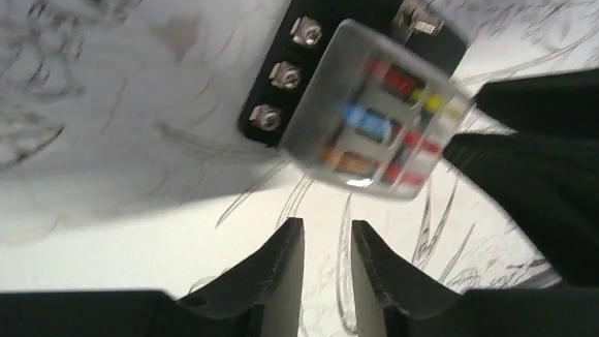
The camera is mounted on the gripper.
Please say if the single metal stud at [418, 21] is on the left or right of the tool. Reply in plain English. To center on the single metal stud at [418, 21], the arm must translate right.
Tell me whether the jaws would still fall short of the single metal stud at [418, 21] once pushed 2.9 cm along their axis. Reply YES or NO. YES
